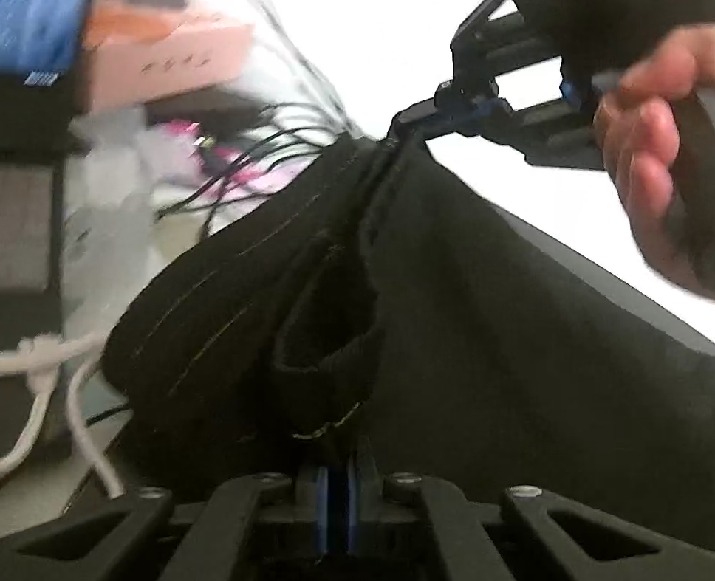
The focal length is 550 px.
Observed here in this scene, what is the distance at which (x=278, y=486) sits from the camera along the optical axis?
105mm

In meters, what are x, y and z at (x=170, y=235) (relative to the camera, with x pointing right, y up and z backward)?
(-0.120, 0.036, -0.341)

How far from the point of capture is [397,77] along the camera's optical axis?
0.506m

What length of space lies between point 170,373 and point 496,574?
15.1 cm

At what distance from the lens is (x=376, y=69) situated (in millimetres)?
505

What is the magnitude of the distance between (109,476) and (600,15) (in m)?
0.268

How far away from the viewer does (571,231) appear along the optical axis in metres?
0.540

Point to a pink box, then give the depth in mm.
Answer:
(179, 46), 408 mm

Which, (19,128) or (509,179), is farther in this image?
(509,179)

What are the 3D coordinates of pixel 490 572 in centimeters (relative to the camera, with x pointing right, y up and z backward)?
(1.8, -3.8, -6.7)

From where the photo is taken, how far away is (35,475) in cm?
18.1

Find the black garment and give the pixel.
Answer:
[482,312]

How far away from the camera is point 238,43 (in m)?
0.464

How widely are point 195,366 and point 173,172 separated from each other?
0.800 feet

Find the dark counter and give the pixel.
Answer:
(646, 310)

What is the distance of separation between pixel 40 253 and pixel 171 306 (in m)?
0.120

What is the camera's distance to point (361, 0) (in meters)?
0.474

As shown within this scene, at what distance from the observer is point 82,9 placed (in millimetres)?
302

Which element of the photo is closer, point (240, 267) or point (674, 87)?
point (674, 87)

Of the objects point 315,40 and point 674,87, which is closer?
point 674,87
